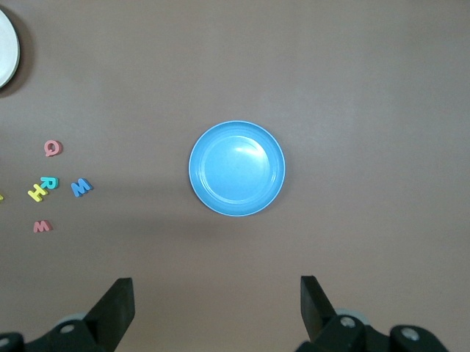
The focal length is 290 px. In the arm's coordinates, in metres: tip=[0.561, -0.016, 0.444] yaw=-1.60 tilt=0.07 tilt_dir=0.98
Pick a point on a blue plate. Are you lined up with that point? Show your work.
Blue plate: pixel (236, 168)
Where the gripper would land: (242, 188)
Error right in the image ≈ -0.012 m
Error up in the image ≈ 0.045 m
Image right, in the arm's axes = (cos(yaw), sin(yaw)) = (cos(-1.60), sin(-1.60)) = (-0.029, -1.000)
Image up, in the arm's axes = (-sin(yaw), cos(yaw)) = (1.000, -0.029)
Move = error right * image right + error up * image up = -0.012 * (-0.029, -1.000) + 0.045 * (1.000, -0.029) = (0.045, 0.011) m
New position = tip + move = (0.561, -0.016) + (0.045, 0.011) = (0.606, -0.005) m
Distance to move = sqrt(0.045^2 + 0.011^2) = 0.046 m
Lined up (within 0.02 m)? 0.046 >= 0.02, so no
